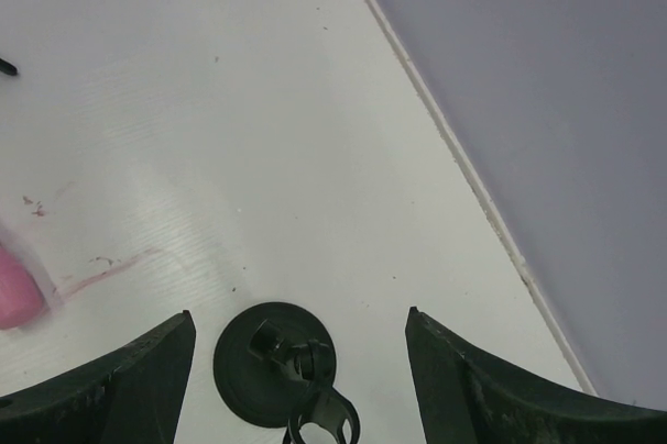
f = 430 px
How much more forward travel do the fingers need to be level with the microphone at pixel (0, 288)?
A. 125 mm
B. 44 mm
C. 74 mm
A. 125 mm
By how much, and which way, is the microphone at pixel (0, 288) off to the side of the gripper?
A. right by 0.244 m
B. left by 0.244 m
B. left by 0.244 m
